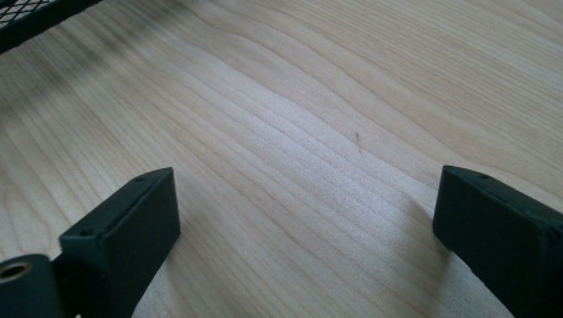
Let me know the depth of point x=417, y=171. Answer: 12.5 cm
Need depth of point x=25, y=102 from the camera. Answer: 14.4 cm
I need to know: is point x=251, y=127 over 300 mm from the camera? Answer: no
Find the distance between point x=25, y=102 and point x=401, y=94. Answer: 18.9 cm
